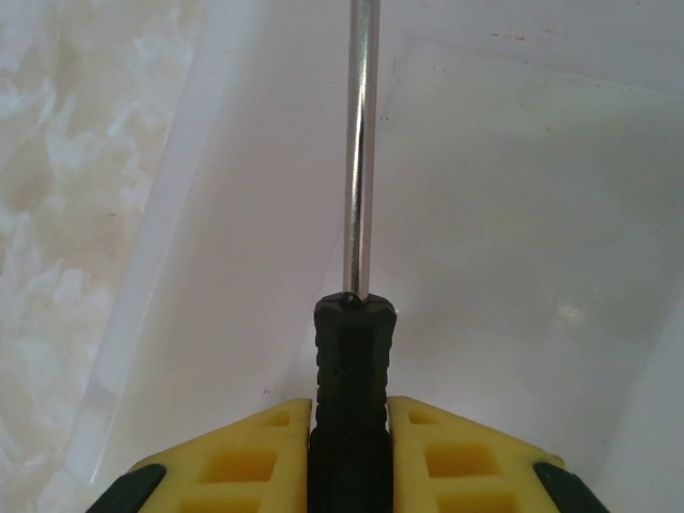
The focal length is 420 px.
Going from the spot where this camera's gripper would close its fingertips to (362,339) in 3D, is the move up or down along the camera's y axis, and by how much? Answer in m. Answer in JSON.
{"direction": "up", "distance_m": 0.021}

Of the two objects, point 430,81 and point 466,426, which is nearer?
point 466,426

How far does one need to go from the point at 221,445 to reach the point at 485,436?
4.5 cm

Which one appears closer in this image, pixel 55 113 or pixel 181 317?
pixel 181 317

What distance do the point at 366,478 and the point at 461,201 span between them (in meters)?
0.089

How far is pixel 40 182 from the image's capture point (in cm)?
20.0

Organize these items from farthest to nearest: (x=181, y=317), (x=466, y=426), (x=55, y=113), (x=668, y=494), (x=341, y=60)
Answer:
(x=55, y=113)
(x=181, y=317)
(x=341, y=60)
(x=668, y=494)
(x=466, y=426)

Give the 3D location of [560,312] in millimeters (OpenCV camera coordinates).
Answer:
(65, 15, 123)

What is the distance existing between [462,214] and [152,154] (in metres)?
0.130

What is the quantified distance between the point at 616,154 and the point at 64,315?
22.7 centimetres

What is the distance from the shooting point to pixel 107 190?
18.6 cm

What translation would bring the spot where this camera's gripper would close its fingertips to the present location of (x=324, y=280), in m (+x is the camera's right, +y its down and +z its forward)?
(-0.007, -0.028, 0.056)

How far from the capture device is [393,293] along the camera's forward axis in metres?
0.141

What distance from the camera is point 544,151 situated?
0.413 ft

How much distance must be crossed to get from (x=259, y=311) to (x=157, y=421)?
67mm

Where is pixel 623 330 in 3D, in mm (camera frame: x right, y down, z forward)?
(80, 20, 118)

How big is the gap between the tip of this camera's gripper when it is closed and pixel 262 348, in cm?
7.1

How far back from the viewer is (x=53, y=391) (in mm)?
194

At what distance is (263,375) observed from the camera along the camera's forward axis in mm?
157

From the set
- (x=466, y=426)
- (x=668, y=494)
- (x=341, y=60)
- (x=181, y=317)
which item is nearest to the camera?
(x=466, y=426)

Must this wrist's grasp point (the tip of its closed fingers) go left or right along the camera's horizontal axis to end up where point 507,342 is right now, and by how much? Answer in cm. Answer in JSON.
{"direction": "right", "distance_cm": 5.0}

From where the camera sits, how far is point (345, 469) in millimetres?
75

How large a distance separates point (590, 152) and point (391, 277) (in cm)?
7.0

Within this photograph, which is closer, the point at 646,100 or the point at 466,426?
the point at 466,426

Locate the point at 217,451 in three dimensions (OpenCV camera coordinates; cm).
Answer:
(-2.1, 3.1, 6.9)

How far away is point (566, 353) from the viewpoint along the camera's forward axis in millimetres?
123

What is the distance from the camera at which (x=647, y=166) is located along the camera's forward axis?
11.7 cm
